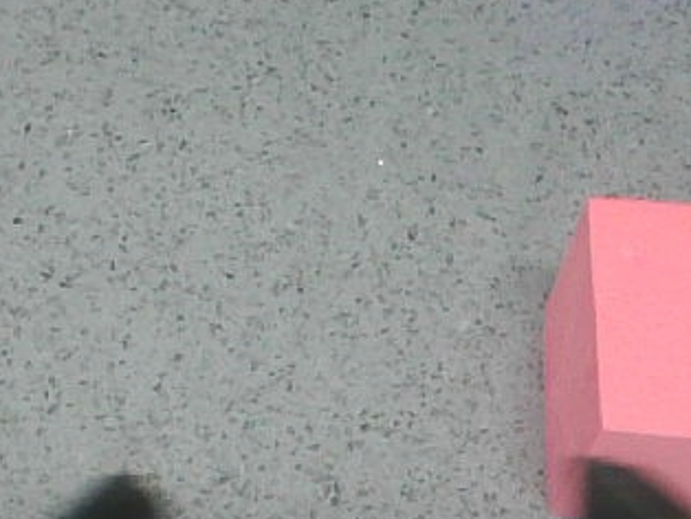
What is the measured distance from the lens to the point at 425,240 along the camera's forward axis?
1.053ft

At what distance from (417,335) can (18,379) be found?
110 millimetres

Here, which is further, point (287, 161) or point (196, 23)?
point (196, 23)

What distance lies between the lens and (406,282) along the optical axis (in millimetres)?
313

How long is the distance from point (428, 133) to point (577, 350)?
0.110 m

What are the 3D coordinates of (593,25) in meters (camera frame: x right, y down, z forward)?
(0.084, -0.080, 0.369)

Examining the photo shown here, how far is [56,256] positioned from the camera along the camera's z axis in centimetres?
31.4

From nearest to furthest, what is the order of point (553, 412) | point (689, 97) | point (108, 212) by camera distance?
1. point (553, 412)
2. point (108, 212)
3. point (689, 97)

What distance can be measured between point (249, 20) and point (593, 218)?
6.27 inches

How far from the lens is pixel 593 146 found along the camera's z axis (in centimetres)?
34.2

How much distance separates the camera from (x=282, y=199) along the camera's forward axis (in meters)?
0.327

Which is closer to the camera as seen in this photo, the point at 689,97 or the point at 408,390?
the point at 408,390

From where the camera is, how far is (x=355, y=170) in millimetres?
333

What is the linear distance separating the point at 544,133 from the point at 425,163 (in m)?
0.040

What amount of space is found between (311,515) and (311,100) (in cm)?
13.7

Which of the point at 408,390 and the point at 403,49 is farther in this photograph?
the point at 403,49

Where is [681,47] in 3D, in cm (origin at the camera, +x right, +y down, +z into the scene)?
(11.3, -7.1, 36.5)

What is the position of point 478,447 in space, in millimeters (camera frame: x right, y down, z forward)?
(36, 50, 287)

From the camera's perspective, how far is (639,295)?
24.3 centimetres

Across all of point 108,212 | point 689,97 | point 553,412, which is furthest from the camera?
point 689,97

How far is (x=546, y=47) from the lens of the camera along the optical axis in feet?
1.189

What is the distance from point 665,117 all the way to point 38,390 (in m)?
0.210

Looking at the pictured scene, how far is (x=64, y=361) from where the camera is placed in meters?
0.297
